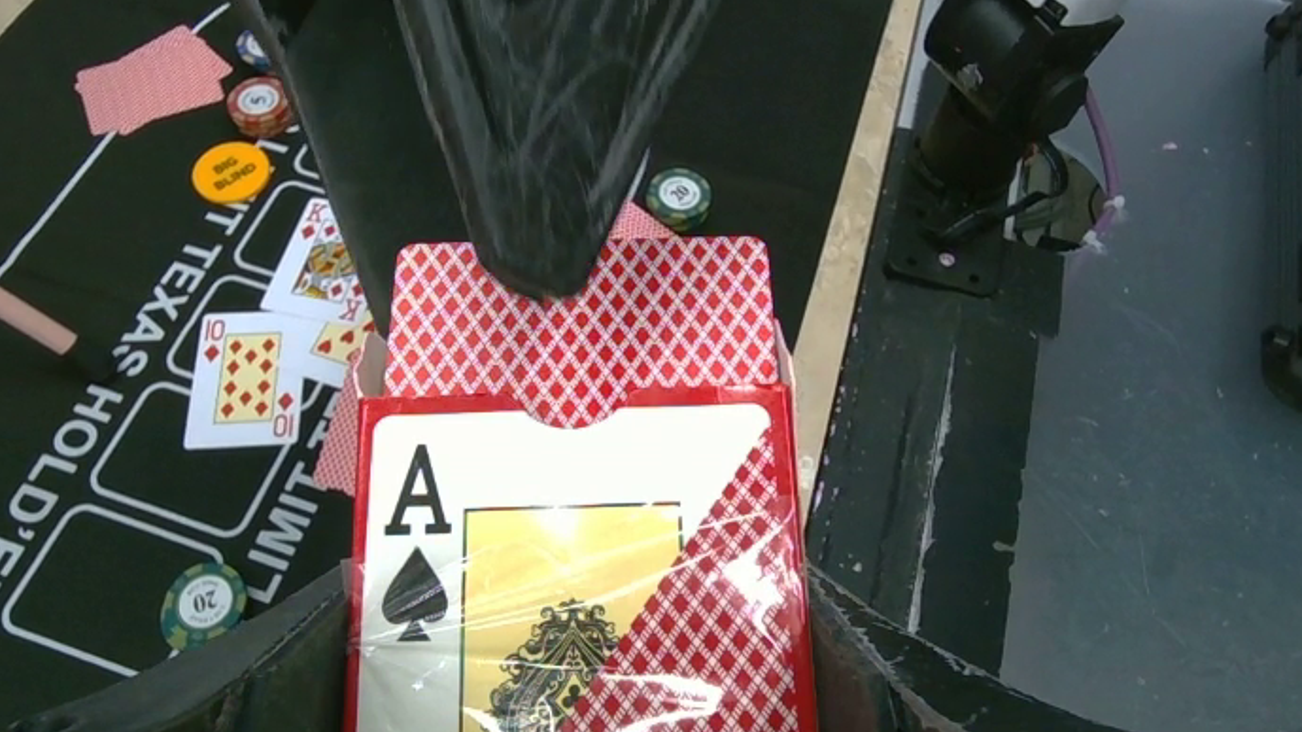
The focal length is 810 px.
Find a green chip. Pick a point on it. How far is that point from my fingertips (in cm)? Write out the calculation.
Where the fingertips would meet: pixel (584, 564), depth ≈ 14.8 cm
Green chip: pixel (206, 598), depth ≈ 40.5 cm
Ahead = object depth − fingertip depth = 40.5 − 14.8 = 25.7 cm
Right of the fingertips ≈ -20.4 cm
Down from the fingertips ≈ 6.0 cm
Total distance = √(ahead² + right² + down²) = √(25.7² + (-20.4)² + 6.0²) = 33.4 cm
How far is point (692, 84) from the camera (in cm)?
58.0
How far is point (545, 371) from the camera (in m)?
0.121
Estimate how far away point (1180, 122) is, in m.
0.579
